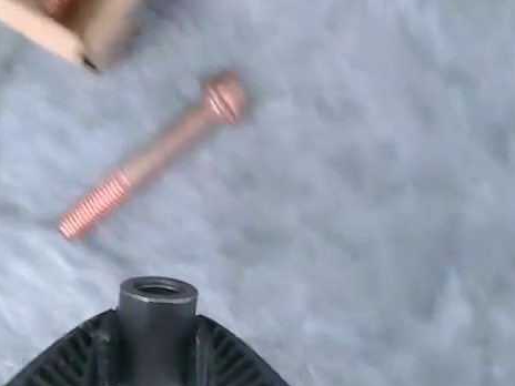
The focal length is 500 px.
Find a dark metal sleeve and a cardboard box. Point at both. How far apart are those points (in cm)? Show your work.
Dark metal sleeve: pixel (157, 306), depth: about 11.0 cm
Cardboard box: pixel (102, 26), depth: about 13.0 cm
Gap across the image: about 7.2 cm
Depth gap = 13.0 - 11.0 = 2.0 cm
Straight-line distance = sqrt(gap across the image^2 + depth gap^2) = sqrt(7.2^2 + 2.0^2) = 7.5 cm
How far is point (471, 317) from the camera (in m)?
0.177
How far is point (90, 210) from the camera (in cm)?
16.8
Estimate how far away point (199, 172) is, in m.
0.170
